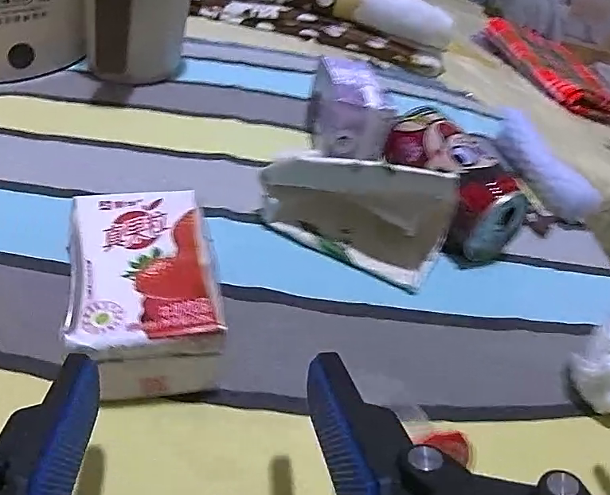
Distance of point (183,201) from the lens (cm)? About 18.2 centimeters
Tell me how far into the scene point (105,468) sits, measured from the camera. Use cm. About 13.4 centimeters
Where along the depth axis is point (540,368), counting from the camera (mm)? About 217 millimeters
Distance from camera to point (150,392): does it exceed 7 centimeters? Yes
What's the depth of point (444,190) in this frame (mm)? About 211 millimeters
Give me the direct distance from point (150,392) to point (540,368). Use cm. About 18.0 centimeters
